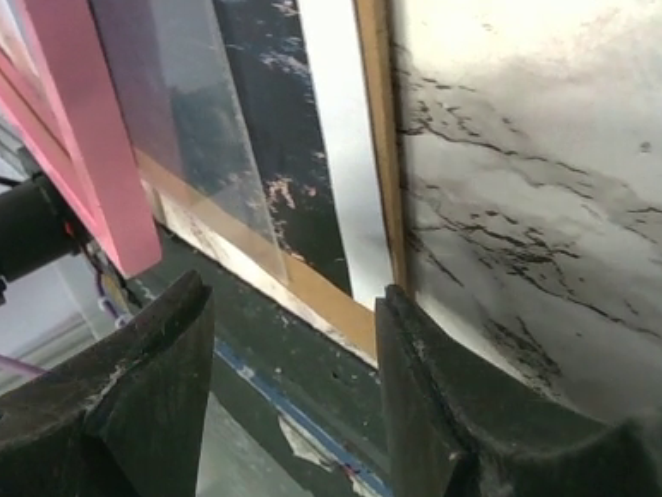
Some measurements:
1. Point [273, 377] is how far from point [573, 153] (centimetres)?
approximately 21.3 centimetres
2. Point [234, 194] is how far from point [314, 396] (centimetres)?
approximately 9.3 centimetres
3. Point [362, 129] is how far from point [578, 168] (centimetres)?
approximately 4.7 centimetres
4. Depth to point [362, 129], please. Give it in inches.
approximately 5.3 inches
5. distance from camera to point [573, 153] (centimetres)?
approximately 10.1 centimetres
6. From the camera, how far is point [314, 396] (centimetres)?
approximately 26.0 centimetres
